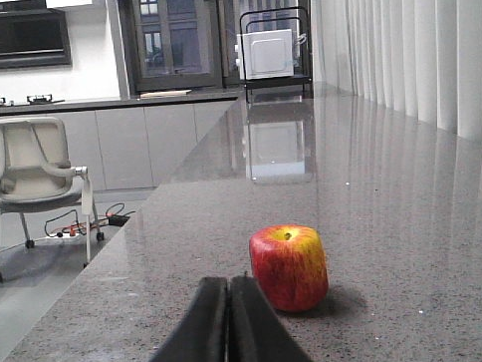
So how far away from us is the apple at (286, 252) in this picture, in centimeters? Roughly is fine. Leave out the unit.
39

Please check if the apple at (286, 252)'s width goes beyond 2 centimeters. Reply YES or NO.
YES

